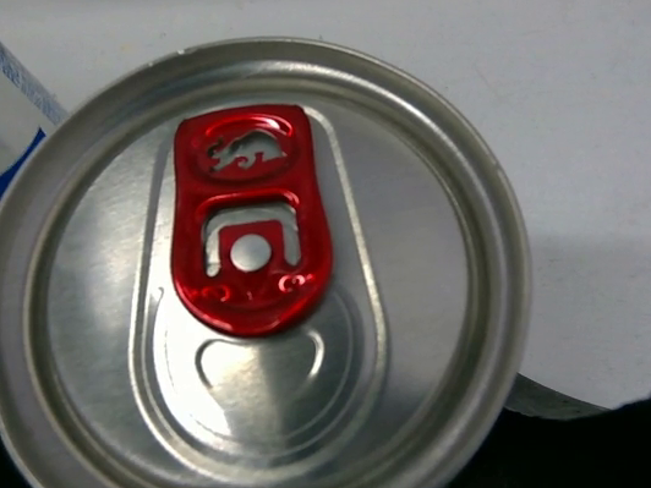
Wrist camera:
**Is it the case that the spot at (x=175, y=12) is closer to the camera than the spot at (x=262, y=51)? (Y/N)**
N

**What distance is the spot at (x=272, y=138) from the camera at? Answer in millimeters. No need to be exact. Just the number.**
93

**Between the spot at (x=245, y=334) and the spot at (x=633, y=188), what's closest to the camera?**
spot at (x=245, y=334)

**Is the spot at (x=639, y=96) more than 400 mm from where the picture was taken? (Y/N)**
N

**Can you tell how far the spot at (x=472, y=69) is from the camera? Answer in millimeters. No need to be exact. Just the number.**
229

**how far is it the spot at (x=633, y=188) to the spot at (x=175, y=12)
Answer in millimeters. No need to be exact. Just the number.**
244

